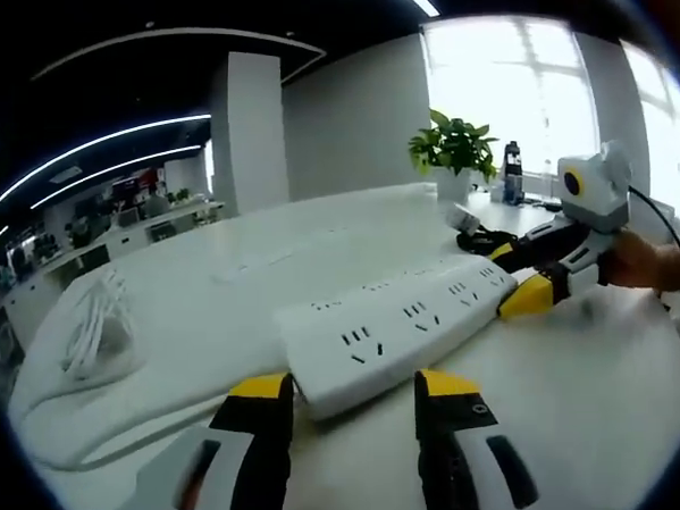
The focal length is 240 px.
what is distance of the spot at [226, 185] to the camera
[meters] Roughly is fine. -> roughly 2.41 meters
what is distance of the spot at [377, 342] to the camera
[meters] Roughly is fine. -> roughly 0.12 meters
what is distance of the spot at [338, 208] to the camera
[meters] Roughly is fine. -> roughly 0.73 meters
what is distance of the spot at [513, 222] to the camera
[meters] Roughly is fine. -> roughly 0.47 meters
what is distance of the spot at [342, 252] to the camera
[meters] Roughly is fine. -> roughly 0.34 meters
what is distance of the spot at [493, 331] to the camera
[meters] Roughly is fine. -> roughly 0.15 meters
